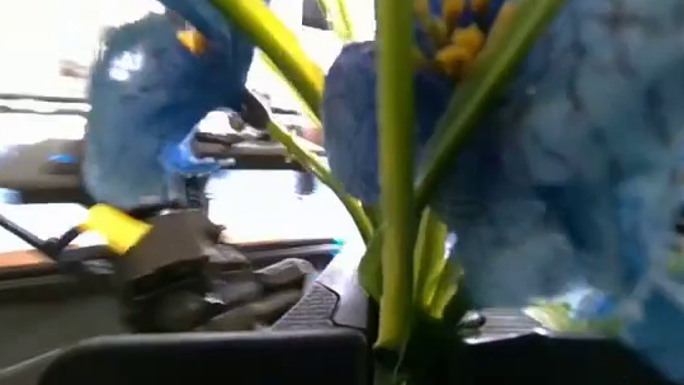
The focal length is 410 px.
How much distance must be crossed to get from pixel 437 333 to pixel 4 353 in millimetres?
618

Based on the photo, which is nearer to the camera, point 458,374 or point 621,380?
point 621,380

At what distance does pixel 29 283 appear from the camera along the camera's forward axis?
60.6cm

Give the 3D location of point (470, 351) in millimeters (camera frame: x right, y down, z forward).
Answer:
(17, 21, 55)

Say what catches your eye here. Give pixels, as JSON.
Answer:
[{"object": "green stems", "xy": [394, 140]}]

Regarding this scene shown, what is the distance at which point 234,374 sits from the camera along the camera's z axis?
0.115 ft

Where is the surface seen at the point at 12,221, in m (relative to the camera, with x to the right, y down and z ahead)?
(-0.440, 0.039, 0.556)

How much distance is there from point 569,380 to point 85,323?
0.67 meters

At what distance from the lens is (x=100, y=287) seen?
65.0 centimetres

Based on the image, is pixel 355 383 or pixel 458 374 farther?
pixel 458 374

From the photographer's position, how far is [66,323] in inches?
22.19

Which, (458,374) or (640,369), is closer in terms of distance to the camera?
(640,369)

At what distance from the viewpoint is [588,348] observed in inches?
1.39

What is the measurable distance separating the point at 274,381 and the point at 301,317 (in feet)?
0.09

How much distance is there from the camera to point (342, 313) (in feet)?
0.21

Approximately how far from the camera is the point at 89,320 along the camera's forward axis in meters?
0.57

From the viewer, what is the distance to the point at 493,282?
0.232 ft
